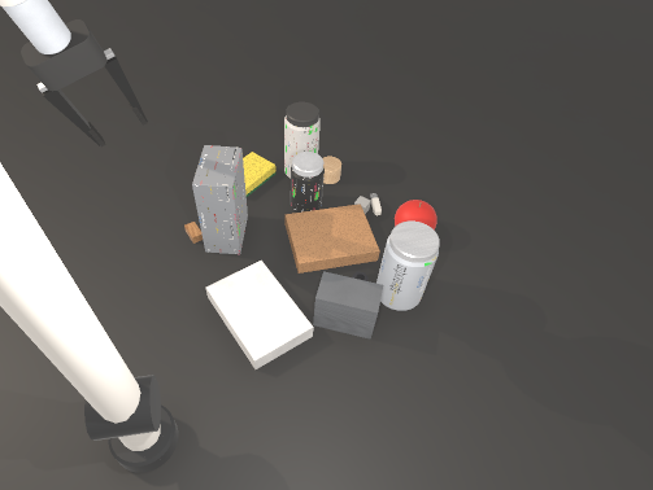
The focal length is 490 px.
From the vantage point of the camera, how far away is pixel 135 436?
1.915 feet

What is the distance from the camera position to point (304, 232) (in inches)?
35.05

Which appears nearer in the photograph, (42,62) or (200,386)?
(42,62)

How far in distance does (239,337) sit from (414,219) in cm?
37.2

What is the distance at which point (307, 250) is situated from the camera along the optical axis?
863 millimetres

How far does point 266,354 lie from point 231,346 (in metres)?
0.07

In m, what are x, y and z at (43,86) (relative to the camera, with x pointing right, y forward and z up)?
(-0.354, 0.607, 0.199)

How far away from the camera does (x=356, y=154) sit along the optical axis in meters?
1.08

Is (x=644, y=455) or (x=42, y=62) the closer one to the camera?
(x=42, y=62)

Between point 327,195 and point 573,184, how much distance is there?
0.53 metres

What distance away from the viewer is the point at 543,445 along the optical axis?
2.303ft

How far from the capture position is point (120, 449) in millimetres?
622

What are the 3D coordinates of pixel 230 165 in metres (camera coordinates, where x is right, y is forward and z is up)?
(-0.155, 0.788, 0.128)

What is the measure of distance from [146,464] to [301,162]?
0.54 m

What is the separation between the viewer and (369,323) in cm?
75.8

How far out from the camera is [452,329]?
32.06 inches
